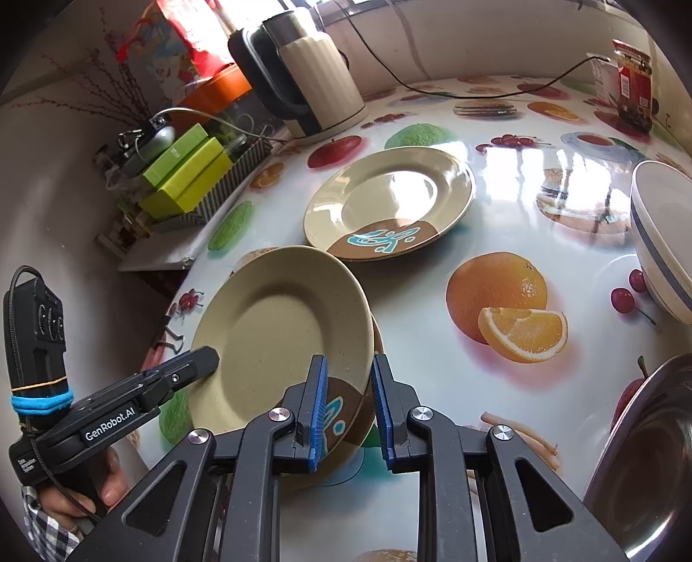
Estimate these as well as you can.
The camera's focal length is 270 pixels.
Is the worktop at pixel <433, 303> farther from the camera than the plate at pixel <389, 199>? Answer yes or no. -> No
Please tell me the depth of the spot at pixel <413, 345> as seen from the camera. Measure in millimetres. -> 149 mm
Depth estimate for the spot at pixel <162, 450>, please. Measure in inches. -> 7.2 in
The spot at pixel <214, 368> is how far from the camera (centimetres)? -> 16.8 cm
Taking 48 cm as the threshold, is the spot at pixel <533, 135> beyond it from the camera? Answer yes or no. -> No
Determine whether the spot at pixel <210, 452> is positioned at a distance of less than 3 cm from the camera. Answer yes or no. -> No
